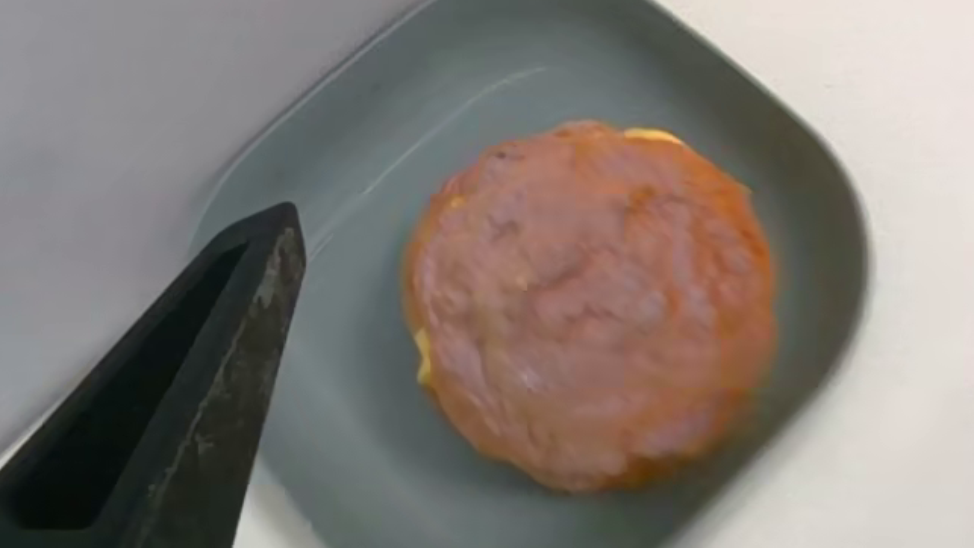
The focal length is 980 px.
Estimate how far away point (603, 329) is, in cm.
18.1
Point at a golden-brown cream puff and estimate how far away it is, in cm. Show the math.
Position in the image: (590, 300)
Opposite edges: (416, 344), (772, 267)
Apparent span = sqrt((772 - 416)**2 + (344 - 267)**2) = 364 px
Real span ~ 7.1 cm
Distance = focal length * real span / apparent span = 980 * 7.1 / 364 = 19.1 cm
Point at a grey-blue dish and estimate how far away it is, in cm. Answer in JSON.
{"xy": [802, 162], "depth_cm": 21.6}
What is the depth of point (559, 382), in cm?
18.2
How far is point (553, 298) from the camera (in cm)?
18.3
